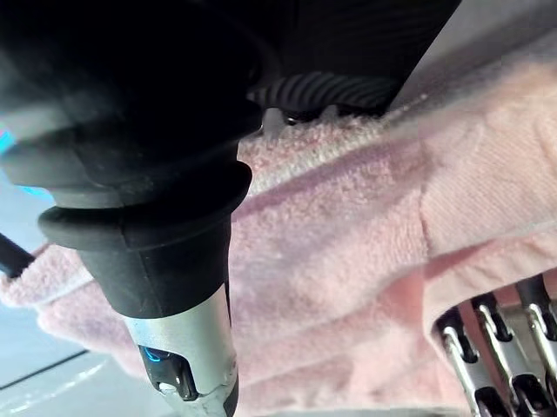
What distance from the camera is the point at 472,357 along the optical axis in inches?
5.76

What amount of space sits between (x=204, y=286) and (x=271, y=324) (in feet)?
0.37

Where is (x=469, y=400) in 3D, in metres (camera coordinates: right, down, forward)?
(0.110, 0.100, 0.146)

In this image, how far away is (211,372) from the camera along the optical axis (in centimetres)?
7.8

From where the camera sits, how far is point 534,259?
0.401 feet

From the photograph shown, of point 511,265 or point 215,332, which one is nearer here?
point 215,332

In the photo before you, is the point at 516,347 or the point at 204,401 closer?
the point at 204,401

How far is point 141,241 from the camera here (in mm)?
56

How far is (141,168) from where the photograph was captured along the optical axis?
4.9 centimetres

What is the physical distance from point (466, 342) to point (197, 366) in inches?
6.03

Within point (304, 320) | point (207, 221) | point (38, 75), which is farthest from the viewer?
point (304, 320)

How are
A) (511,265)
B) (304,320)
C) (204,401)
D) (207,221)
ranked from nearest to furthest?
(207,221) < (204,401) < (511,265) < (304,320)

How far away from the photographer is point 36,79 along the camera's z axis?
0.04m

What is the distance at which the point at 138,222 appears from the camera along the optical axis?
5.5 centimetres

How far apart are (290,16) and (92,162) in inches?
2.08

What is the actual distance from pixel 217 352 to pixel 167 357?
0.01 metres

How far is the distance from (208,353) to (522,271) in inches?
5.85

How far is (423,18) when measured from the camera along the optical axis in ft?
0.23

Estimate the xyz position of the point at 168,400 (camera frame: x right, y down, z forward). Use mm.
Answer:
(-30, 53, 78)

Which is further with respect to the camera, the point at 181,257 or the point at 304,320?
the point at 304,320

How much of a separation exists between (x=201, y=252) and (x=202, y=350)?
0.100 feet

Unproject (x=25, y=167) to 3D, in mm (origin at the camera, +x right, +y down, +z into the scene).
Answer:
(-45, -10, 48)

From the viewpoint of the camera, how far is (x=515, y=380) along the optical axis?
0.14 m
